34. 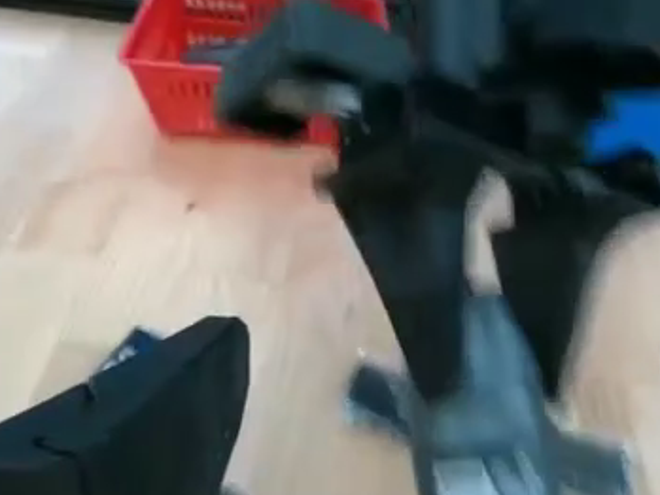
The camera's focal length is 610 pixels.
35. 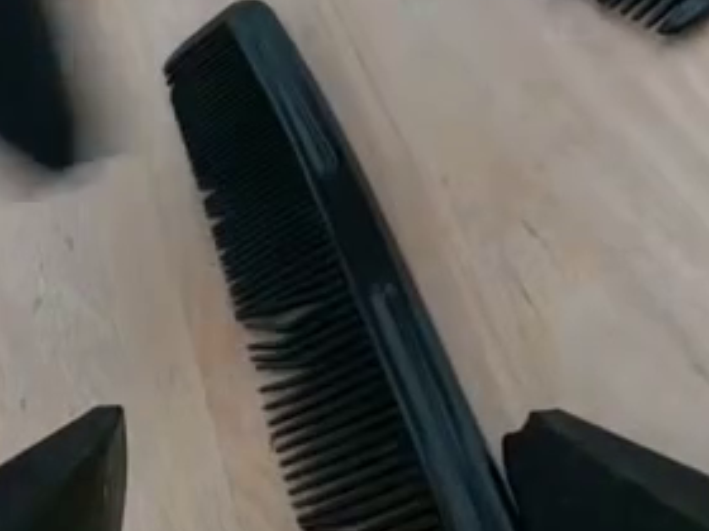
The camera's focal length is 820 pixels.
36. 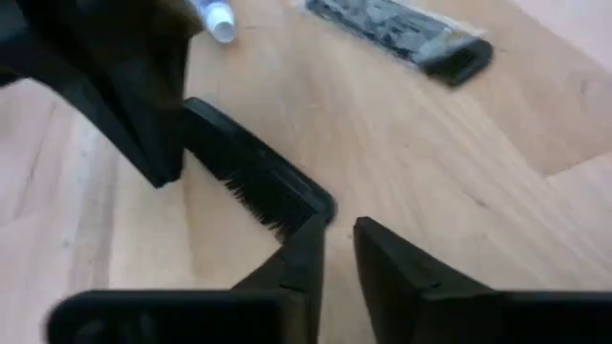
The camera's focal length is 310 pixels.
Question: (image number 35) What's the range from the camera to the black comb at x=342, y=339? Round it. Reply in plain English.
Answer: About 13 centimetres from the camera.

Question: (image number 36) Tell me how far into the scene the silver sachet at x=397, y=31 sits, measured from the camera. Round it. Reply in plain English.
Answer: That's 17 centimetres.

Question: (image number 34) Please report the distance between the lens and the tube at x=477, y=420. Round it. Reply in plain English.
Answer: 17 centimetres.

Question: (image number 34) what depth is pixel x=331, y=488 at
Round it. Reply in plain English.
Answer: Around 24 centimetres.

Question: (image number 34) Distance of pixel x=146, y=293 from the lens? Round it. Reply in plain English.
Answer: Its depth is about 30 centimetres.

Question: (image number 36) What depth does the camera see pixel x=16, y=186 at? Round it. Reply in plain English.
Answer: Depth: 22 centimetres.

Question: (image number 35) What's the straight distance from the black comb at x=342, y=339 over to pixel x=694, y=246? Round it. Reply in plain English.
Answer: Looks like 5 centimetres.

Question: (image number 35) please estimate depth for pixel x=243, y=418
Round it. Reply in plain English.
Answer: Maybe 13 centimetres.

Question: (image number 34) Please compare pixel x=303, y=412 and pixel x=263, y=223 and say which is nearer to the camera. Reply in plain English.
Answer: Pixel x=303, y=412 is nearer the lens.

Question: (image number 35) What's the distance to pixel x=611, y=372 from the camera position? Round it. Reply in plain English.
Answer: That's 11 centimetres.

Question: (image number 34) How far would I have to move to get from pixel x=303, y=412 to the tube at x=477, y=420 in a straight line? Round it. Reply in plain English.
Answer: The distance is about 11 centimetres.

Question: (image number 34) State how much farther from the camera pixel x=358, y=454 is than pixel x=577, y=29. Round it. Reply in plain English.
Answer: By about 9 centimetres.

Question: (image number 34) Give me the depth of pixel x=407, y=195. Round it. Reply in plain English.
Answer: The camera is 18 centimetres from pixel x=407, y=195.

